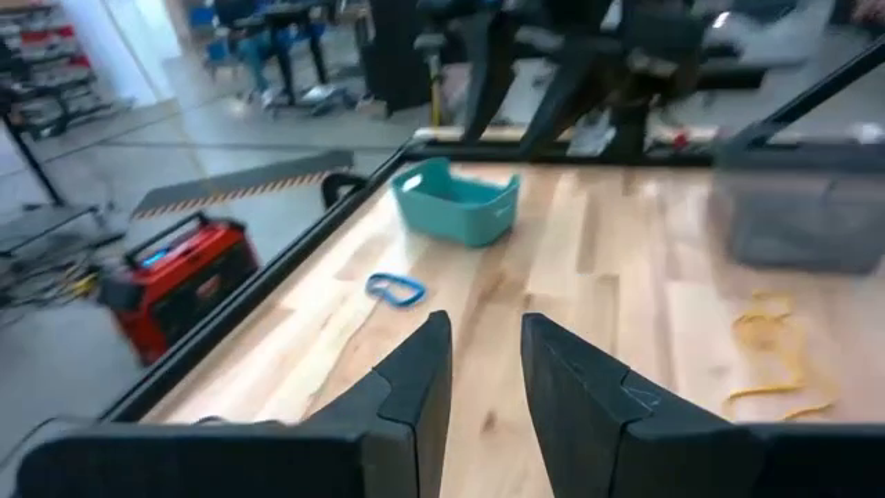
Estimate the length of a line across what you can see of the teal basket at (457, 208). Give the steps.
True size: about 15.2 cm
Edges: (393, 187), (515, 216)
Size in the image = sqrt((515 - 393)^2 + (216 - 187)^2) = 125 px
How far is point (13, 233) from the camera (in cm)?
263.3
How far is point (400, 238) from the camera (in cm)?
56.6
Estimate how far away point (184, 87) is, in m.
5.014
